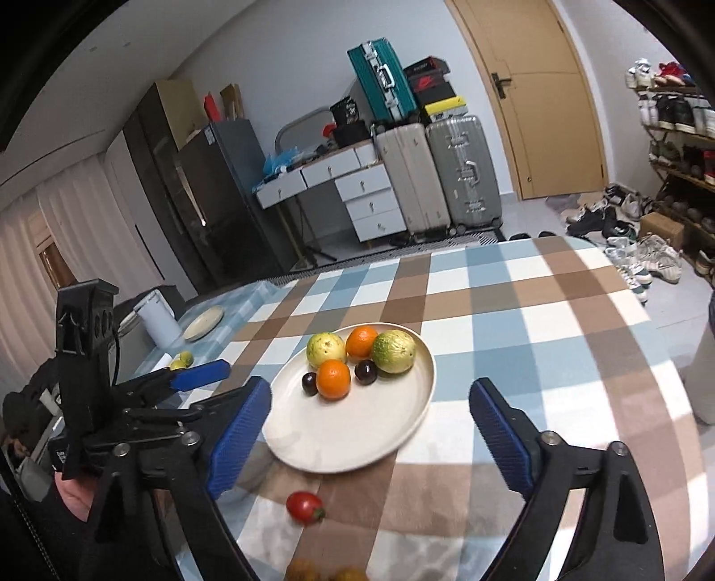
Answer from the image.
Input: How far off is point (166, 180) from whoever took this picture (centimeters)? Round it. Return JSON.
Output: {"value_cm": 188}
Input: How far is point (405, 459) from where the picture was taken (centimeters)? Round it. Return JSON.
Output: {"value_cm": 21}
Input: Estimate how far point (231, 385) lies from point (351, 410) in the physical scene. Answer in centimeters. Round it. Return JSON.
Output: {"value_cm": 23}
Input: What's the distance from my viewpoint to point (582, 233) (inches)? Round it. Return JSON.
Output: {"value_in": 44}
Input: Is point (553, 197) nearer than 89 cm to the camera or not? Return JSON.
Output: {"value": false}
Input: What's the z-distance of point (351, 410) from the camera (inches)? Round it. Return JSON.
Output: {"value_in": 11}
